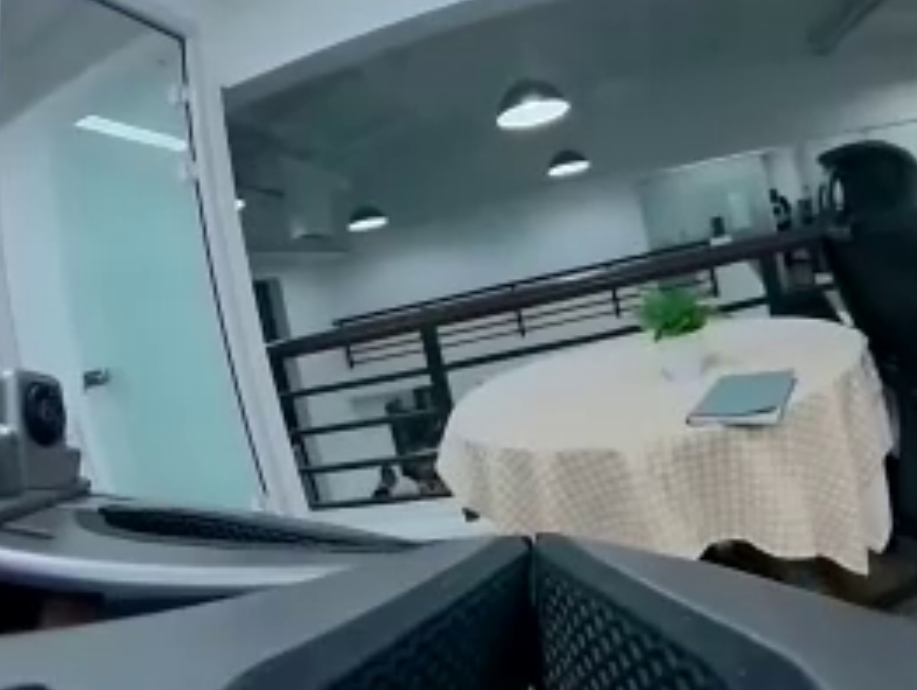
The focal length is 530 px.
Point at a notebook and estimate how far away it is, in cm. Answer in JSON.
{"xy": [743, 401], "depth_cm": 82.9}
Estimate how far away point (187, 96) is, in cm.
186.9
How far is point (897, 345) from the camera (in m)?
1.031
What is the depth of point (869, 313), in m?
1.114
